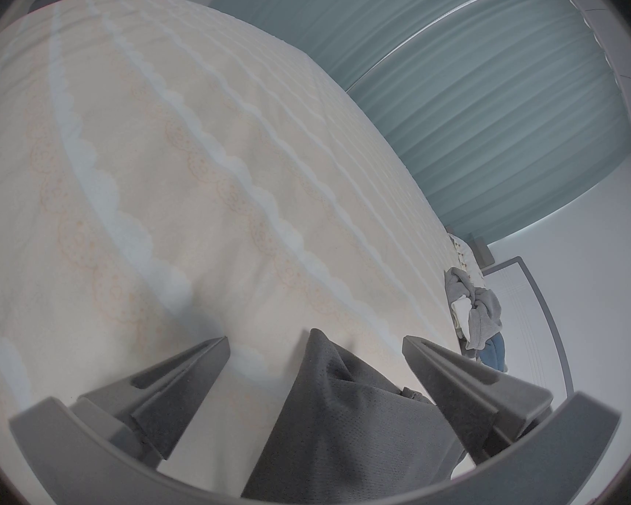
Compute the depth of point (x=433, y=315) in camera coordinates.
It's 10.8 inches away.

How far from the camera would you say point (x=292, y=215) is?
I'd say 5.4 inches.

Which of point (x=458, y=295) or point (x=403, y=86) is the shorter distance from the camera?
Point (x=458, y=295).

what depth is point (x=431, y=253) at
I'd estimate 17.5 inches.

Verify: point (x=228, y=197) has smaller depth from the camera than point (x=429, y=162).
yes

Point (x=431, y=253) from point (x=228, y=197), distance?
It comes to 19.3 inches.

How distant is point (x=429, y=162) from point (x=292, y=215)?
Around 57.8 inches.

